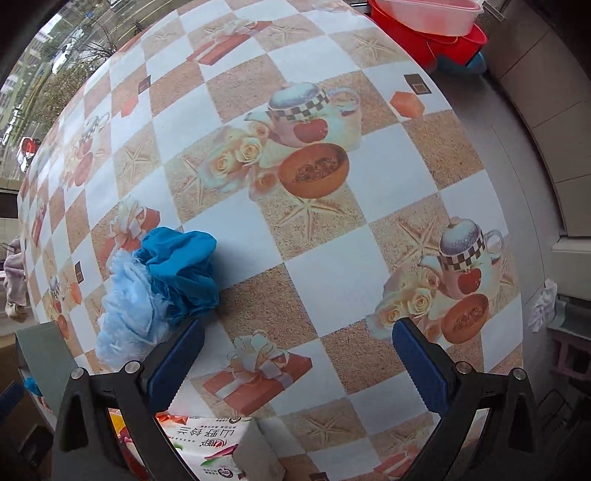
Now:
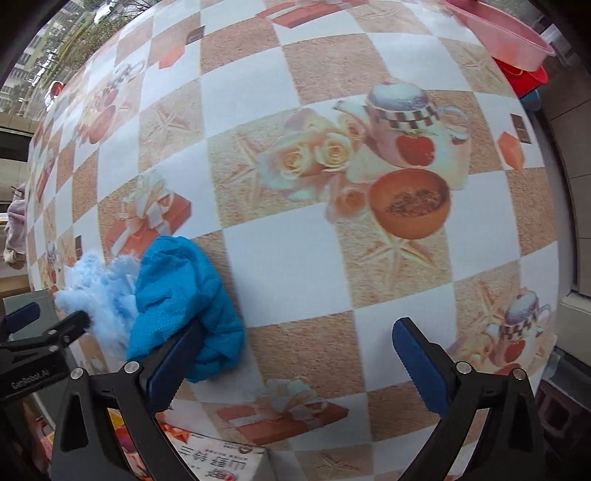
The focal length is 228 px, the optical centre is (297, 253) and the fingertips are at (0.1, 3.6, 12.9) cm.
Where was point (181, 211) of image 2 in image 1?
[153, 220]
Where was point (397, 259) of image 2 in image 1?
[310, 215]
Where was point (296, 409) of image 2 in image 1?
[265, 365]
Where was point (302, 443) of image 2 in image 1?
[283, 406]
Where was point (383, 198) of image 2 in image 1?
[289, 173]
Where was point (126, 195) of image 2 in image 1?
[112, 219]
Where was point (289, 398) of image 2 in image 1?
[256, 355]
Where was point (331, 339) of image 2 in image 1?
[273, 290]
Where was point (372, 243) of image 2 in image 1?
[287, 208]
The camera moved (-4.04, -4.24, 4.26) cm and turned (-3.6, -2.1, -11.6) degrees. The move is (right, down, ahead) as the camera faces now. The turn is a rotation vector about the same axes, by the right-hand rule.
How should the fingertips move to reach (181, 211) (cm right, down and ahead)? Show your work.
Same point in image 1: (153, 220)
Lens distortion: too large to triangulate
Depth by eye ≈ 15.5 cm
Right of the camera ≈ -8.8 cm
Down from the camera ≈ -3.1 cm
From the fingertips = (right, down, depth) − fingertips = (-8.8, -3.1, 15.5) − (0.1, 3.6, 12.9) = (-8.9, -6.7, 2.6) cm
Between the fingers? no
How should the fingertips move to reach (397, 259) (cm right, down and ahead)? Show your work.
Same point in image 1: (310, 215)
Lens distortion: too large to triangulate
Depth by eye ≈ 13.6 cm
Right of the camera ≈ 6.4 cm
Down from the camera ≈ 0.4 cm
From the fingertips = (right, down, depth) − fingertips = (6.4, 0.4, 13.6) − (0.1, 3.6, 12.9) = (6.3, -3.2, 0.7) cm
Between the fingers? no
